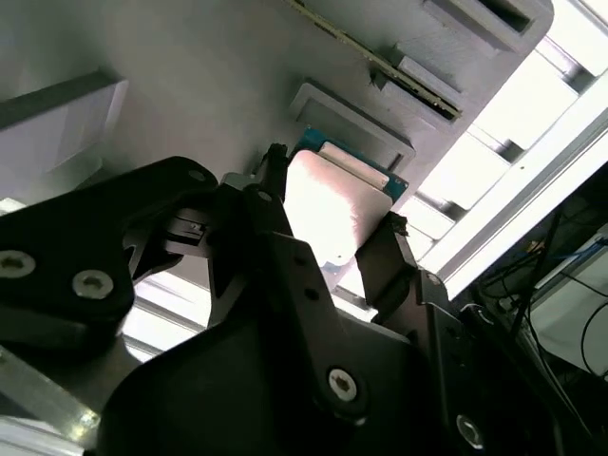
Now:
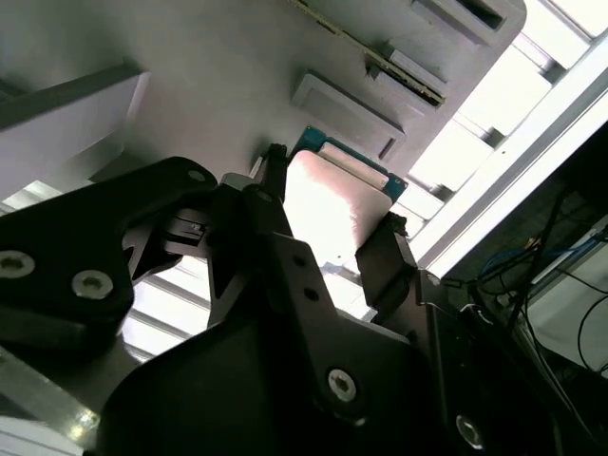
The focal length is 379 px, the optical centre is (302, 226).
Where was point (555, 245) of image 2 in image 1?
[558, 249]
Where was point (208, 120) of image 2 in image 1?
[195, 132]
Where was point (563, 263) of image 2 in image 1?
[567, 267]
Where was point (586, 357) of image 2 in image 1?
[589, 362]
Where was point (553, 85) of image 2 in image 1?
[579, 94]
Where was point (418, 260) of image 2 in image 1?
hidden
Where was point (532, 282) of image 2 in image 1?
[535, 287]
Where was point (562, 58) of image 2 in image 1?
[591, 64]
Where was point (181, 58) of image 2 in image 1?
[164, 64]
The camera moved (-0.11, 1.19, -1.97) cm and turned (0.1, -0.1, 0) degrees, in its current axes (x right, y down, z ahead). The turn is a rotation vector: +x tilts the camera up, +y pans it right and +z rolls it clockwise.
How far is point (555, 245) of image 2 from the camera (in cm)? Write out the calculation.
Same point in image 1: (558, 249)
Lens distortion: small
Corrected for the turn = (558, 249) rotated by (-0.1, 0.1, 0) degrees = (559, 250)
Shift in y = 250 − 245 = 5 px, too small to triangulate
Estimated depth ≈ 113.6 cm
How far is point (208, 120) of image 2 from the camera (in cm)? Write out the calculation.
Same point in image 1: (195, 132)
Lens distortion: small
Corrected for the turn = (195, 132) rotated by (-0.1, 0.1, 0) degrees = (196, 133)
Shift in y = 133 − 120 = 13 px
Pixels from centre = 133 − 226 = -93 px
Depth = (focal length × move down − pixels from centre × move ahead) ÷ shift = (379 × 1.19 − (-93) × (-1.97)) ÷ 13 = (451.01 − 183.21) ÷ 13 = 267.8 ÷ 13 = 20.6 cm
